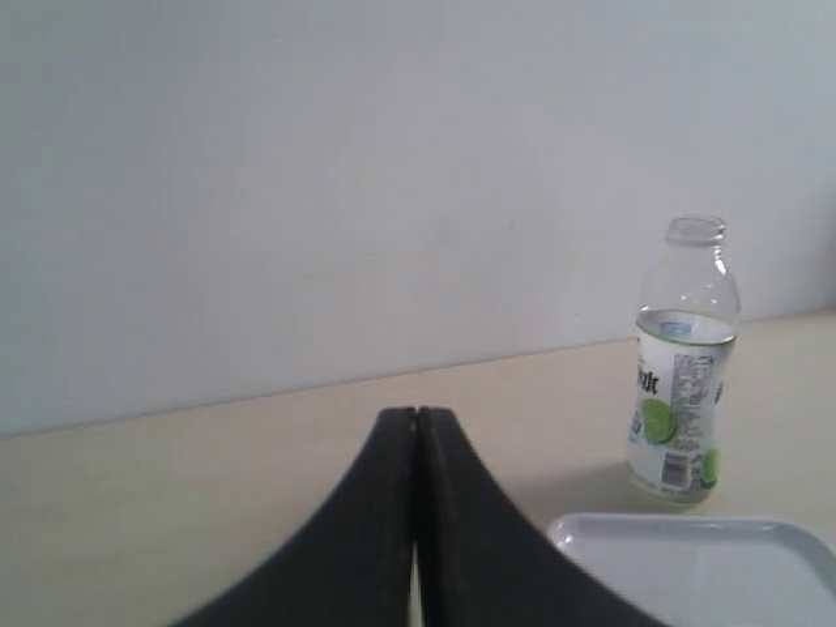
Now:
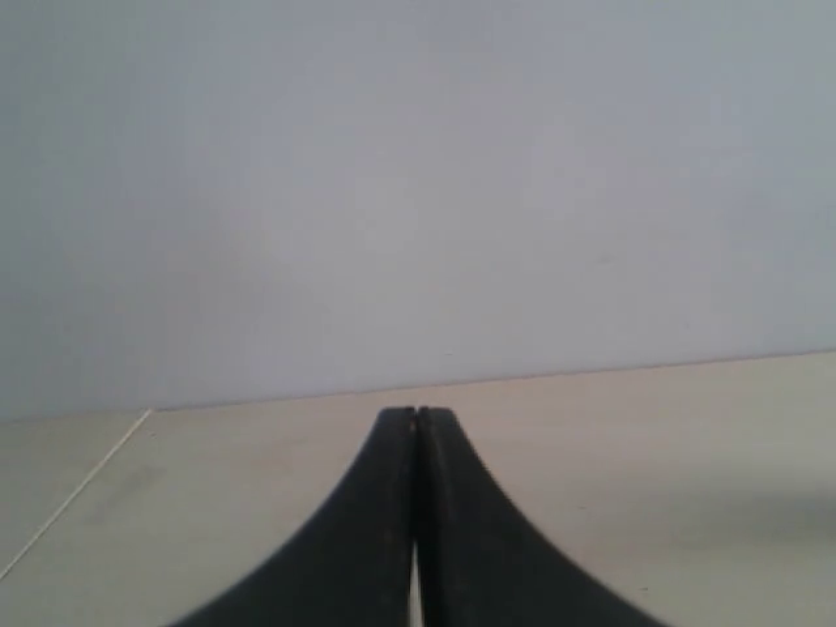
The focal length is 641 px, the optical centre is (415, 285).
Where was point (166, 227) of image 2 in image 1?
out of view
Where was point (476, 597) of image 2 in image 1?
on the gripper
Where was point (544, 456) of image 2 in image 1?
[248, 490]
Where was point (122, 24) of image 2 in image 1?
out of view
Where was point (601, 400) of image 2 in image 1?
[313, 422]
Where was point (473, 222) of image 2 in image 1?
[176, 238]
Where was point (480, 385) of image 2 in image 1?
[185, 416]
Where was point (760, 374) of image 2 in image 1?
[455, 386]
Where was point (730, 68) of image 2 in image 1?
[429, 105]
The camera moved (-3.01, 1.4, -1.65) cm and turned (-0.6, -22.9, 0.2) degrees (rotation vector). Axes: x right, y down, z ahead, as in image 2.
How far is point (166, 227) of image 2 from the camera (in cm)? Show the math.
In image 1: out of view, so can't triangulate
Depth: about 65.5 cm
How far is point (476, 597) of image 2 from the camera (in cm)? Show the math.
In image 1: it moves with the camera, so can't triangulate
Depth: about 6.3 cm
